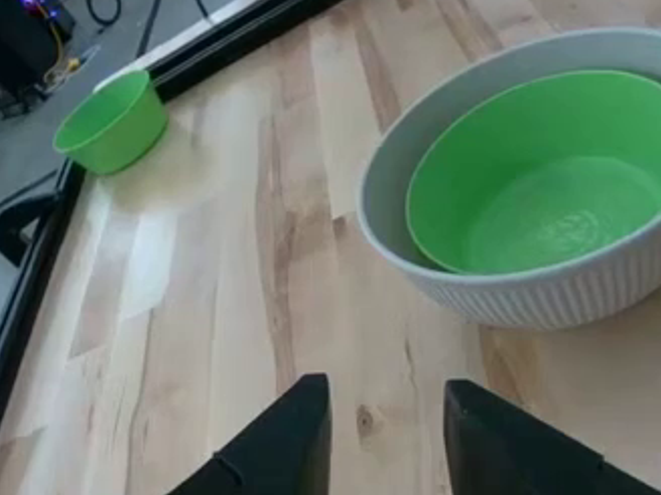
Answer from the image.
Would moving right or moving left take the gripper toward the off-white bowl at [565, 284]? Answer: right
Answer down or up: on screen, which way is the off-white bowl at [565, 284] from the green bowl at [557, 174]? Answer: down
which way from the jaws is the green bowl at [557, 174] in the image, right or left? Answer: right
